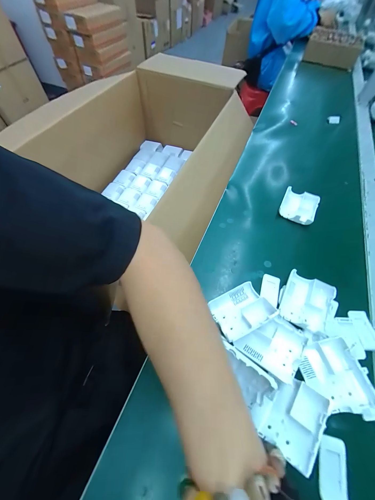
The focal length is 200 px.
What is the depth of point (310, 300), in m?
0.293
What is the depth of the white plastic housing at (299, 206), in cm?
41.9
